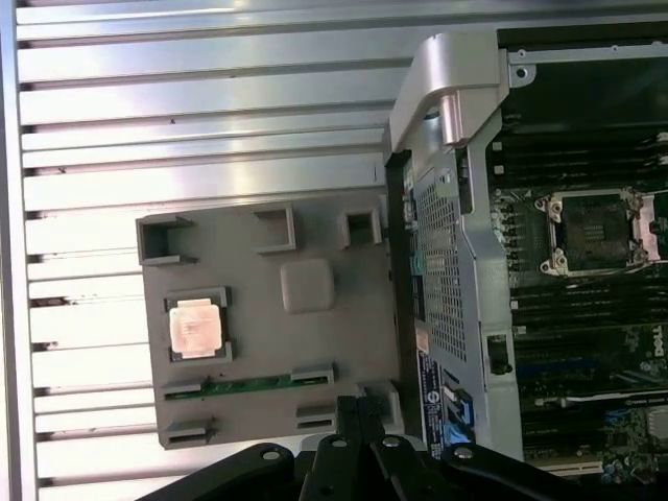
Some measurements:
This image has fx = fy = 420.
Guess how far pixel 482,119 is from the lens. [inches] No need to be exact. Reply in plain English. Looking through the camera, pixel 482,119 is about 8 inches away.
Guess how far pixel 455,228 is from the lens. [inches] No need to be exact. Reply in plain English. Looking through the camera, pixel 455,228 is about 9 inches away.
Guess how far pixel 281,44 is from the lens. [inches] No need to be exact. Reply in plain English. Looking through the camera, pixel 281,44 is about 15 inches away.
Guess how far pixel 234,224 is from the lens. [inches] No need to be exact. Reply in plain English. Looking through the camera, pixel 234,224 is about 15 inches away.
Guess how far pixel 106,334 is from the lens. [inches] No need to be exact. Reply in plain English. Looking through the camera, pixel 106,334 is about 15 inches away.
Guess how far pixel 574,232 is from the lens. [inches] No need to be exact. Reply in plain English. Looking through the camera, pixel 574,232 is about 14 inches away.
